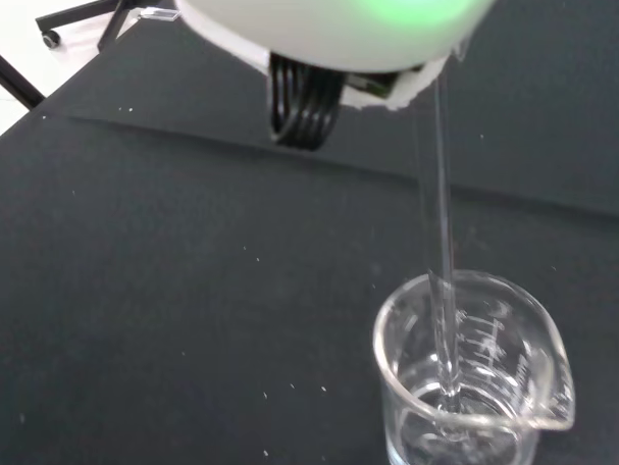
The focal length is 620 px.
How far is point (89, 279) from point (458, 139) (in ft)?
0.909

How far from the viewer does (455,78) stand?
515 mm

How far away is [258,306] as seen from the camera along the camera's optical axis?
14.76 inches

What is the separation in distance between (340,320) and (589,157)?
213mm

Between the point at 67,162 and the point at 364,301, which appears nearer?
the point at 364,301

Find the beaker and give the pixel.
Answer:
(467, 381)

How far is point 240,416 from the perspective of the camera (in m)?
0.327

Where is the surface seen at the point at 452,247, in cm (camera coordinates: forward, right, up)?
(38.7, 8.8, -0.9)

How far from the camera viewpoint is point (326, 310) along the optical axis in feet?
1.204

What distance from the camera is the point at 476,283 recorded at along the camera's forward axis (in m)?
0.254

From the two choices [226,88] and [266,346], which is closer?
[266,346]

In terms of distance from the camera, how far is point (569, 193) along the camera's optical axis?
409 millimetres

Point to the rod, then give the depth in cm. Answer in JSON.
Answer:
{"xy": [443, 253], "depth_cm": 38.4}

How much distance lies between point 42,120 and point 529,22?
0.437 metres

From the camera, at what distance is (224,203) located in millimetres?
443

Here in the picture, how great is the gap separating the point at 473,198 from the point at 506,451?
0.698 feet

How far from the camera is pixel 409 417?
0.229m

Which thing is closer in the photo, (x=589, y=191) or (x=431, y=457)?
(x=431, y=457)

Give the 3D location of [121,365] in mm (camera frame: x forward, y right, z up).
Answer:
(358, -107, -76)
